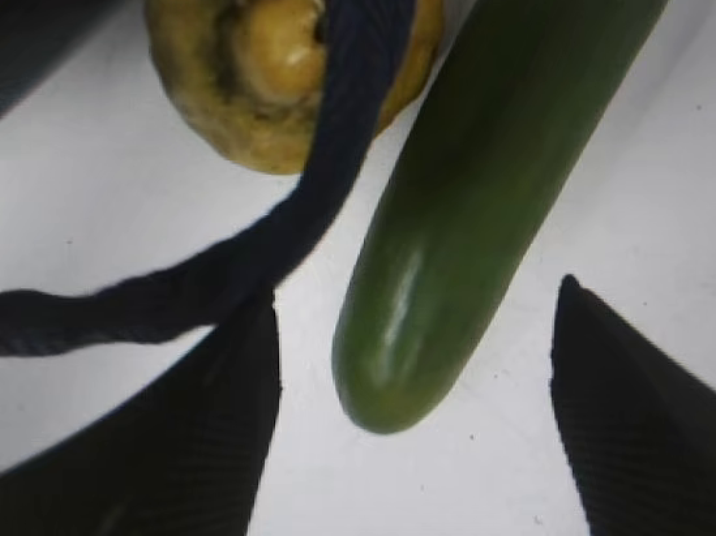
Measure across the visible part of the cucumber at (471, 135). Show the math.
Physical size ≈ 4.2 cm
Opposite edges: (421, 108), (563, 186)
Size in pixels = √((563 − 421)² + (186 − 108)²) = 162 px
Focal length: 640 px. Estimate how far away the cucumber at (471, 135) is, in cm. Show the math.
Depth = focal length × physical size ÷ size in pixels = 640 × 4.2 ÷ 162 = 16.6 cm
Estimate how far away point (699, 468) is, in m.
0.07
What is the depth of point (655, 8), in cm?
15.6
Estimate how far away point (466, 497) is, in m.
0.23
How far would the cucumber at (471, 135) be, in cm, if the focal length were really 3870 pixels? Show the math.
Depth = focal length × physical size ÷ size in pixels = 3870 × 4.2 ÷ 162 = 100.3 cm
